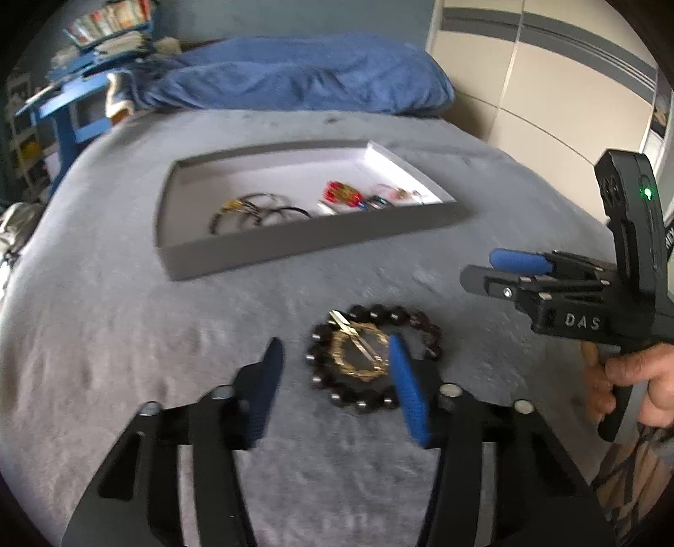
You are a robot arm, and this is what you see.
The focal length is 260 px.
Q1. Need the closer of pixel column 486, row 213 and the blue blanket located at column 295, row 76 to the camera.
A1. Pixel column 486, row 213

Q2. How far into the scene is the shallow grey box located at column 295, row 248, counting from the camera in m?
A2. 0.207 m

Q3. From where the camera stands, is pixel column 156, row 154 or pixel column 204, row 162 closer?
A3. Pixel column 204, row 162

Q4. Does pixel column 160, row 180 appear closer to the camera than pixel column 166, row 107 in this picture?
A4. Yes

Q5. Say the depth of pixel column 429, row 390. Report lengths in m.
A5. 0.078 m

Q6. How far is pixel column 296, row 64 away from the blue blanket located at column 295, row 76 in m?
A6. 0.084 m

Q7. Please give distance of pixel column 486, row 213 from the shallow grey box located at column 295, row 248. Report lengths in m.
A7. 0.293 m

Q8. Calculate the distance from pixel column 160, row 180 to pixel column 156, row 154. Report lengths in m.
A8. 0.146 m

